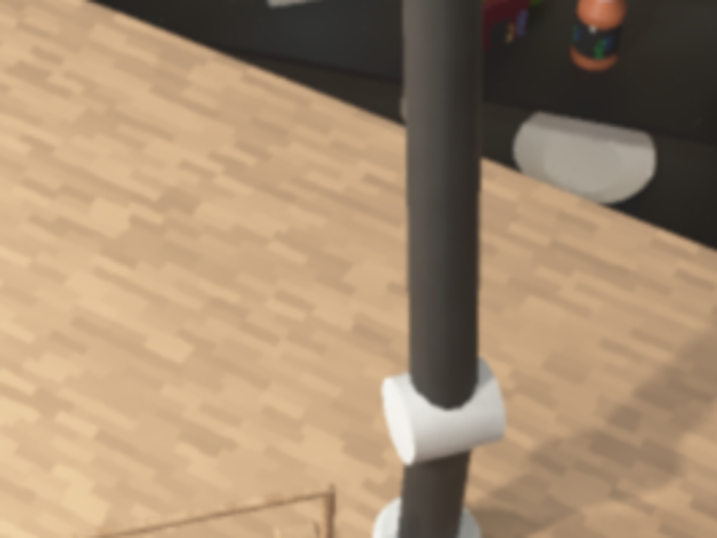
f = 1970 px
The spot at pixel [274, 369] sits 1.54m from the camera.
Between the spot at pixel [74, 387] and the spot at pixel [439, 87], the nearer to the camera turns out to be the spot at pixel [439, 87].
Seen from the camera, the spot at pixel [447, 325] lies at a depth of 1.22m.
